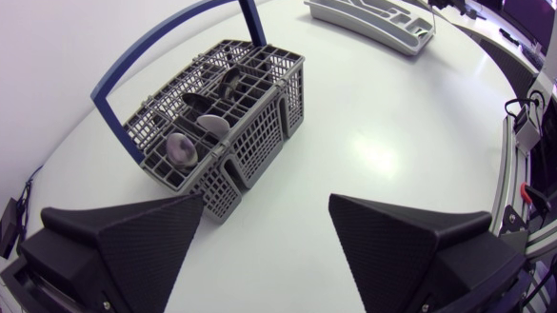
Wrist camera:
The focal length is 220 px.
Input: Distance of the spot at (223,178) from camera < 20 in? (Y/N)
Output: Y
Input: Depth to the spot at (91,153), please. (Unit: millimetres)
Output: 366
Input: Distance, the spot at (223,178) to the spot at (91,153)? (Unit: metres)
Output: 0.404
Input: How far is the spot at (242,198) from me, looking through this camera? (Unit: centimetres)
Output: 28.7
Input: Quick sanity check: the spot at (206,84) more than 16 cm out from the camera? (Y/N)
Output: Y
